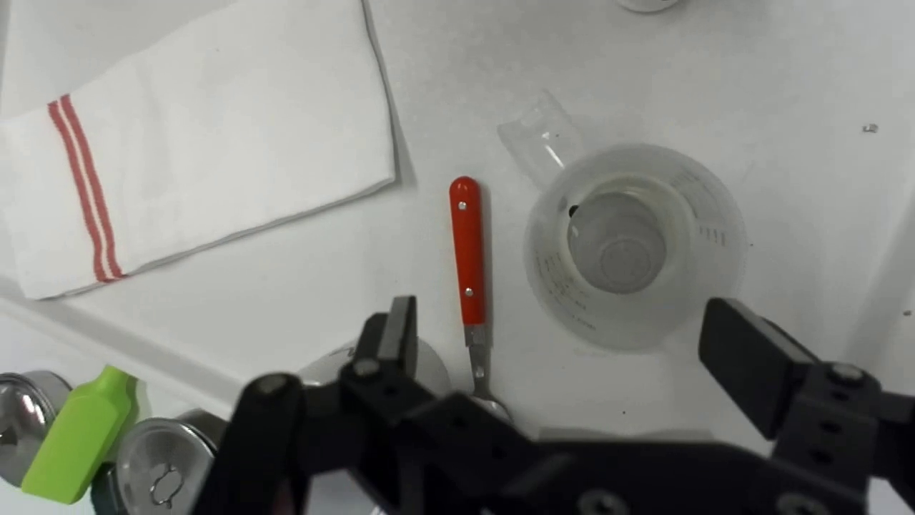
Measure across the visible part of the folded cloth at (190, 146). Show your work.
Physical span ≈ 14.5 cm
Edge pixels: (155, 44), (224, 241)
Span in pixels = √((224 − 155)² + (241 − 44)²) = 209 px
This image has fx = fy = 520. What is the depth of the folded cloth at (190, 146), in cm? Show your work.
Distance from the camera = focal length × physical span ÷ span in pixels = 520 × 14.5 ÷ 209 = 36.1 cm
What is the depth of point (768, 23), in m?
0.257
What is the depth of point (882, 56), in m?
0.244
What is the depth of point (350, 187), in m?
0.328
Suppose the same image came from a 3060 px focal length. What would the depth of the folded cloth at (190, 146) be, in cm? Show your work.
Distance from the camera = focal length × physical span ÷ span in pixels = 3060 × 14.5 ÷ 209 = 212.3 cm
